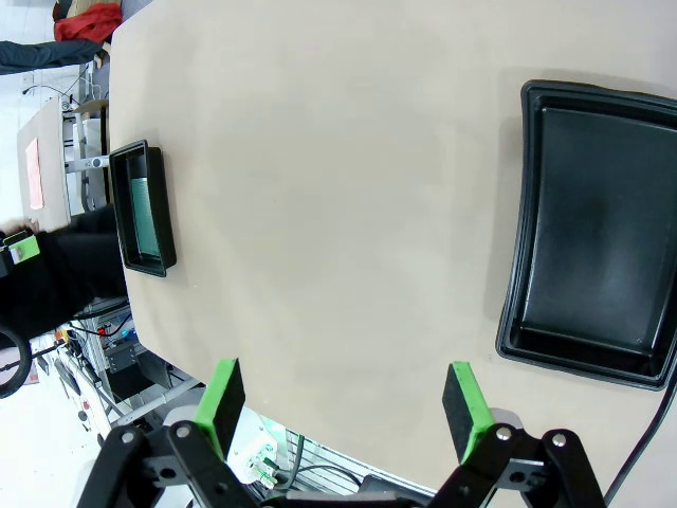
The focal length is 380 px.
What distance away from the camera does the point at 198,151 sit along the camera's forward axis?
42.4 centimetres

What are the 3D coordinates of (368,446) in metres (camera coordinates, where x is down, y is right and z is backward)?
(0.204, 0.034, -0.391)

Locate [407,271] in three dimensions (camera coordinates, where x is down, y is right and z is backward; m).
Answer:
(0.006, 0.058, -0.313)

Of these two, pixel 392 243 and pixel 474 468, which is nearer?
pixel 474 468

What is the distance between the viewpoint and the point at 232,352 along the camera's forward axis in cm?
48.4

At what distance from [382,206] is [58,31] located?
2991mm

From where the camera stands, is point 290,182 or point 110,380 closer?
point 290,182

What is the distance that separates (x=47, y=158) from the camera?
1231 millimetres

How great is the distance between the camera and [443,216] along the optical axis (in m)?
0.284

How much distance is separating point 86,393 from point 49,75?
243.5 centimetres

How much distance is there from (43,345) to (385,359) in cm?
240.1

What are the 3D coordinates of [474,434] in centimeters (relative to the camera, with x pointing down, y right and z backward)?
(4.9, 3.9, -9.6)

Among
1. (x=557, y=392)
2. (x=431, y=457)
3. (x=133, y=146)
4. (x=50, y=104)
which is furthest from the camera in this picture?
(x=50, y=104)

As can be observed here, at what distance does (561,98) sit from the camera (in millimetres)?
192

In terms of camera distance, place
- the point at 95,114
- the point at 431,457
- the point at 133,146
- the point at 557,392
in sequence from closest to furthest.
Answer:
the point at 557,392, the point at 431,457, the point at 133,146, the point at 95,114

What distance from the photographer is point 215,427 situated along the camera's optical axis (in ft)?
0.329

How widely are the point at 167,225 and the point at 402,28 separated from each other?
38.7 centimetres

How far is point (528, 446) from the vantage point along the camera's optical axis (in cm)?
8.9

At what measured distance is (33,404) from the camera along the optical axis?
1980mm

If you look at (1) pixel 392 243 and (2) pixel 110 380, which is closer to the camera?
(1) pixel 392 243

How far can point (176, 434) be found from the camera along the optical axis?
0.291 feet

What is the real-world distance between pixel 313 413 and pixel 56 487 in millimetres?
2721

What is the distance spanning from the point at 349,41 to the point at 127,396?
2.830 m
